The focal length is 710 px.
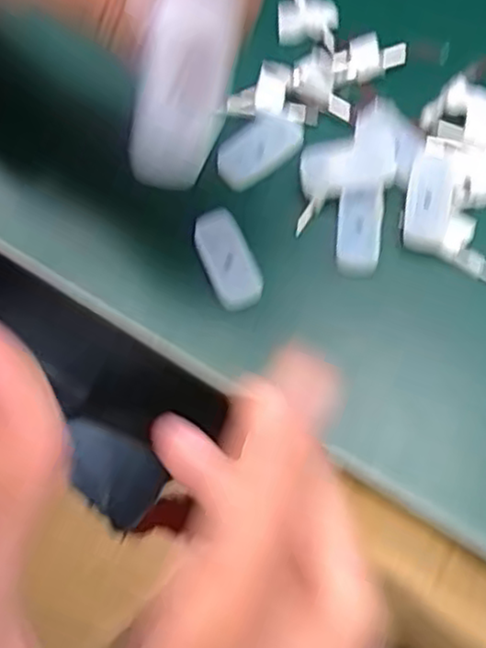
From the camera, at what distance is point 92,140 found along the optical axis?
1.187 ft

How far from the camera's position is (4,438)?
0.146m

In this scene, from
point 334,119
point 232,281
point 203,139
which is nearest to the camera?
point 203,139

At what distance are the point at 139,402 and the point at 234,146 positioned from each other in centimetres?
24.0

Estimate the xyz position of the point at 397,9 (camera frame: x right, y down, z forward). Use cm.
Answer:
(12.1, -24.6, 55.8)

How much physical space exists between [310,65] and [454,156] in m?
0.084

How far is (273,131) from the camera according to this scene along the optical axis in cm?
35.0

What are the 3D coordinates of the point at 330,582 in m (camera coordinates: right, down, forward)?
(0.018, 0.053, 0.142)

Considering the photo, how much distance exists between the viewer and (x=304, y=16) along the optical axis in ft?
1.250

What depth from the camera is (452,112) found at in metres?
0.353

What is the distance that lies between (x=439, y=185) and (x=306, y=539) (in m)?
0.227

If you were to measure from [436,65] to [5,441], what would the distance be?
30.9cm

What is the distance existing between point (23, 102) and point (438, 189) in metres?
0.214

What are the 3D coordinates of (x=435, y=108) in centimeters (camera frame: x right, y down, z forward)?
(9.6, -10.7, 35.1)

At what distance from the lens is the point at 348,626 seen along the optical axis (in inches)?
5.55

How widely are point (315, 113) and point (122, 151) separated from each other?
98mm

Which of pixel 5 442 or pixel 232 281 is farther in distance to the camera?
pixel 232 281

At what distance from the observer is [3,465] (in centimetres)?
14.7

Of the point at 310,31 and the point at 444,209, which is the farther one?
the point at 310,31

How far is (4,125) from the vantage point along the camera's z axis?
383 millimetres

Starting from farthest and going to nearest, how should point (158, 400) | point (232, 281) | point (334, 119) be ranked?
1. point (158, 400)
2. point (334, 119)
3. point (232, 281)

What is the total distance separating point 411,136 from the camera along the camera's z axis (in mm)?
340

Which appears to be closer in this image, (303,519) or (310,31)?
(303,519)
